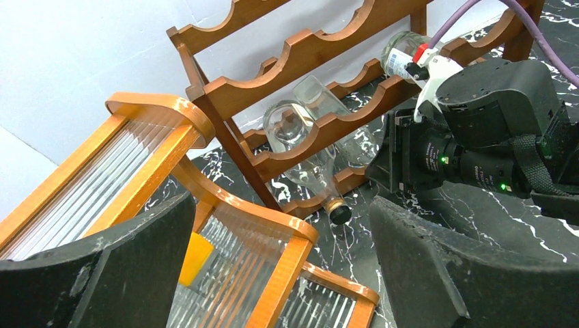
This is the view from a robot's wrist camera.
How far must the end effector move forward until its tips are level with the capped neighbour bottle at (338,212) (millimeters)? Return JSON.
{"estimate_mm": 119}
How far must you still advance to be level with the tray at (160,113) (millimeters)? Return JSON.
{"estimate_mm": 71}
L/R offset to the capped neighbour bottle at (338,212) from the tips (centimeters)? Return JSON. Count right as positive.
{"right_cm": 7.3}
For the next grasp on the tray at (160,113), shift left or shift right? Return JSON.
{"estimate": "left"}
